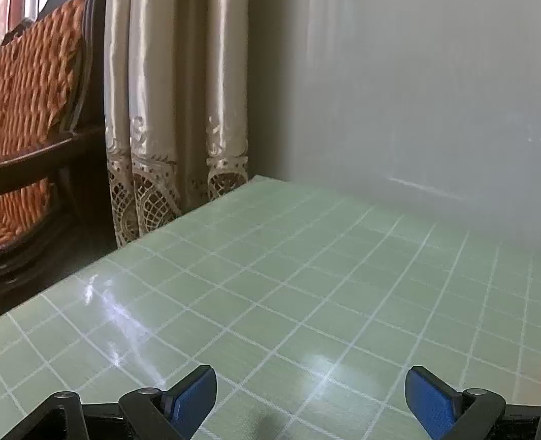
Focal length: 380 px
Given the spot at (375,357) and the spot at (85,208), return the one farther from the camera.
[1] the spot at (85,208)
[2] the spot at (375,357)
[1]
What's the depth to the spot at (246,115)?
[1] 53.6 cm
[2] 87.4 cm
[1]
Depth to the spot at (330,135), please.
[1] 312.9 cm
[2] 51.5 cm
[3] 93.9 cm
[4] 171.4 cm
[2]
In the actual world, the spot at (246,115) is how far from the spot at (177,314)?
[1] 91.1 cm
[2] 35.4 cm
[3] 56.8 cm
[2]
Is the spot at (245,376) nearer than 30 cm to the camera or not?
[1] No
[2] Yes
[2]
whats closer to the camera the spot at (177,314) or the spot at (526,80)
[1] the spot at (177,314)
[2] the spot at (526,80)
[1]
